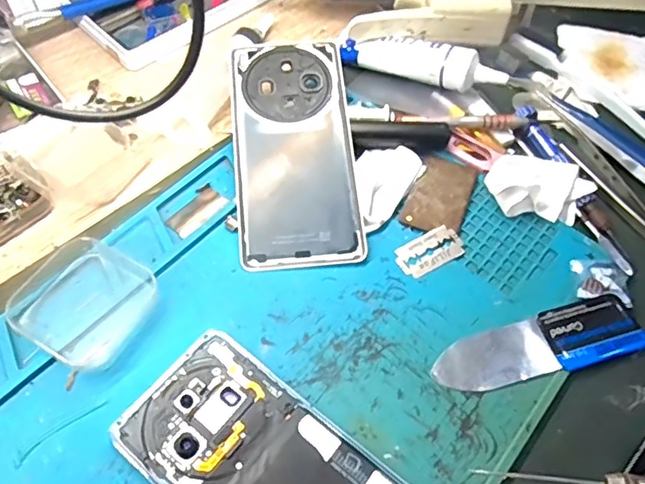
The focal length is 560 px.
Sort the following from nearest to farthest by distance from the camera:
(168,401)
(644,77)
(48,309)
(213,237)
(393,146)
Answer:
(168,401)
(48,309)
(213,237)
(393,146)
(644,77)

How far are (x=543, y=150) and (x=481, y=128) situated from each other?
0.142ft

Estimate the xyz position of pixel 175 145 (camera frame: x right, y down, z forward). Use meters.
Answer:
(-0.100, -0.066, 0.380)

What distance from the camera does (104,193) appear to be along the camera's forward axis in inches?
13.93

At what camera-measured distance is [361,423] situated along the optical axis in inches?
11.04

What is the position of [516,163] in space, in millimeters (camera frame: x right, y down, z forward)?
(125, -50, 362)

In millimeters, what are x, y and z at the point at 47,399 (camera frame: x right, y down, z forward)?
(-137, 79, 278)

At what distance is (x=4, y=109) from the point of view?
380 mm

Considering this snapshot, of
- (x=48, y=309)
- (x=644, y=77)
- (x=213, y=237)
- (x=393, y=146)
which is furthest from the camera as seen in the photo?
(x=644, y=77)

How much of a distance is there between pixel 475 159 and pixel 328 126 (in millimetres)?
102

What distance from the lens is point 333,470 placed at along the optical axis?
10.21 inches

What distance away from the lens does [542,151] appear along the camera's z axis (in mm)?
382

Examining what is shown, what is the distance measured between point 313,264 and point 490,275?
105mm

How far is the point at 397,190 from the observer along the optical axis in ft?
1.16

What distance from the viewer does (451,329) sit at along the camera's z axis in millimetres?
312

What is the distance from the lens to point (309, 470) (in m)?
0.26

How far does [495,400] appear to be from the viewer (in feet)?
0.96

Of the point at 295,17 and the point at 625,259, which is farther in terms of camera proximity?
the point at 295,17

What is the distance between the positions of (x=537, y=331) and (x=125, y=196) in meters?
0.26

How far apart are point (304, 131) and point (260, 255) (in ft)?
0.29

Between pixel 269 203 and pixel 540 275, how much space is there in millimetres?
168

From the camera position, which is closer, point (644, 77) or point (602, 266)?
point (602, 266)
